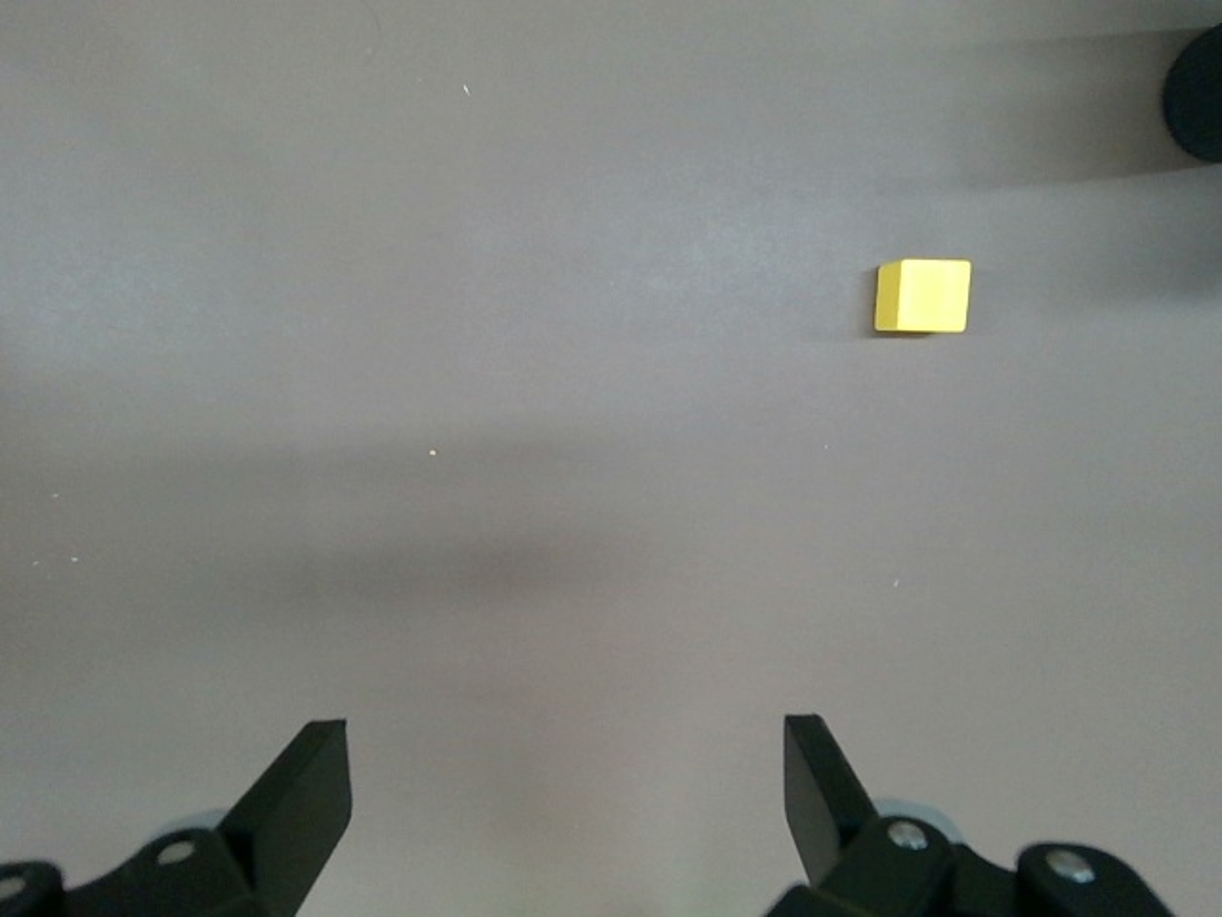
Width-wise, the yellow cube comes in at 6.2 cm.
Looking through the camera, the yellow cube is about 52.1 cm away.
